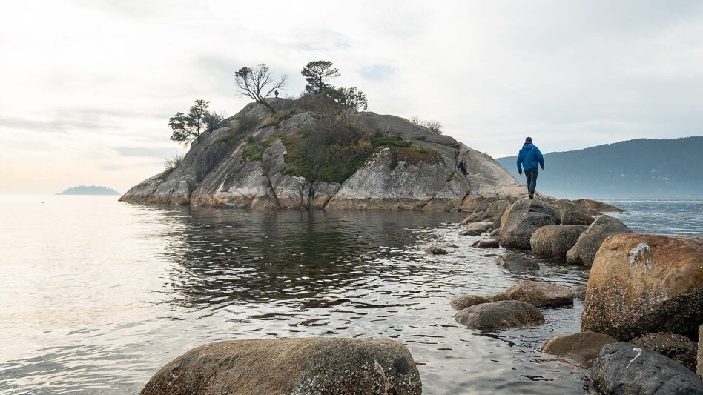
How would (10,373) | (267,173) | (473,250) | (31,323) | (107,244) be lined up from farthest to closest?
(267,173) → (107,244) → (473,250) → (31,323) → (10,373)

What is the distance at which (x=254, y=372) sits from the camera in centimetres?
479

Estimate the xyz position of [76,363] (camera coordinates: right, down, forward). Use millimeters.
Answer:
(-4906, 2976, 8017)

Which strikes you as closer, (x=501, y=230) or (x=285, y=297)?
(x=285, y=297)

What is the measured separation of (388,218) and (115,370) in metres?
36.0

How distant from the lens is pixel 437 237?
27.1m

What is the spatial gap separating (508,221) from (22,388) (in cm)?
2147

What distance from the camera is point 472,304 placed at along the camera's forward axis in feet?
36.6

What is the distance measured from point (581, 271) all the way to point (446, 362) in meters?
10.2

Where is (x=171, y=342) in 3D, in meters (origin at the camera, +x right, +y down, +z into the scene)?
(-3.59, 2.91, 8.93)

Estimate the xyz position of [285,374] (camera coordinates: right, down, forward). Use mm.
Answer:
(-676, 1818, 4539)

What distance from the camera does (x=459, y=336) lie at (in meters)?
8.93

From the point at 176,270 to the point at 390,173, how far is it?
4745 centimetres

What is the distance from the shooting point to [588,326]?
8.67 metres

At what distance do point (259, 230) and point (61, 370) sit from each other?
2429 cm

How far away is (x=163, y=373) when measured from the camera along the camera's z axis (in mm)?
5536

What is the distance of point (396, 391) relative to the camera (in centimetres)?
458

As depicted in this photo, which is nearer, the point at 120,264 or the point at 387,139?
the point at 120,264

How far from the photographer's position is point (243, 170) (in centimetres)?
7104

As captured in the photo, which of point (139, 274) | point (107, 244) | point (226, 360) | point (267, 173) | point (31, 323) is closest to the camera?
point (226, 360)

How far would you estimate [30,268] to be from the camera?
1818cm

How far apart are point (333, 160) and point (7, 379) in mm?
60628
